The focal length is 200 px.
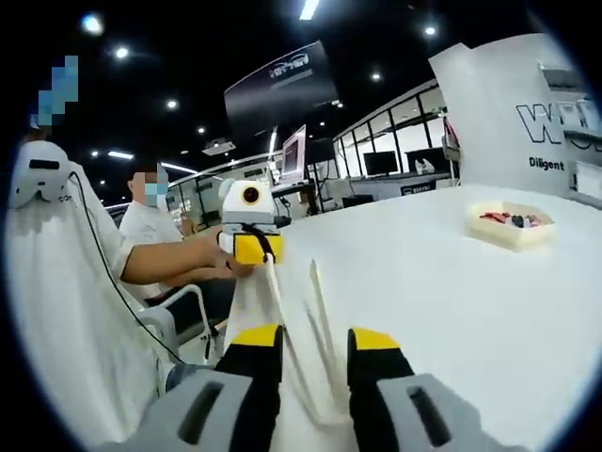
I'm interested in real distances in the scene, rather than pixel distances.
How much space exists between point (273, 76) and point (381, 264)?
0.93m

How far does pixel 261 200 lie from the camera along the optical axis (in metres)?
0.28

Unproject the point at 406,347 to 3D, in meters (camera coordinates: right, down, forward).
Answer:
(0.071, 0.082, 0.121)

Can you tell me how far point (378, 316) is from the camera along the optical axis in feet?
0.54

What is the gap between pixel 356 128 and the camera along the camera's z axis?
4.95 metres

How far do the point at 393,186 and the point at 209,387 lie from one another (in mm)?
2379

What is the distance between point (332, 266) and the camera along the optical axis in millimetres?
290

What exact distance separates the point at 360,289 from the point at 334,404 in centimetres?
13.9

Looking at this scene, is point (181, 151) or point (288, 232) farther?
point (181, 151)

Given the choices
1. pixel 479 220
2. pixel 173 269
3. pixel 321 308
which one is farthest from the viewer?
pixel 173 269

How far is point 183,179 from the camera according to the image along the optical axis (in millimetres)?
4690

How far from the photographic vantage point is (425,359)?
0.342ft

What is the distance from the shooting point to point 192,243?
0.34 metres

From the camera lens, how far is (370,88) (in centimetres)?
314.0

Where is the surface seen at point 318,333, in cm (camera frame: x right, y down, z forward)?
(0.5, 8.4, 16.1)

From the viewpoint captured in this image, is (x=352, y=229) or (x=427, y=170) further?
(x=427, y=170)

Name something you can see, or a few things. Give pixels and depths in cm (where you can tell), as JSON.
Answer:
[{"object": "table", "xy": [442, 301], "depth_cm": 15.5}, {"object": "container", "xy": [509, 224]}]

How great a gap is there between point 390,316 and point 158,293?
0.88 meters
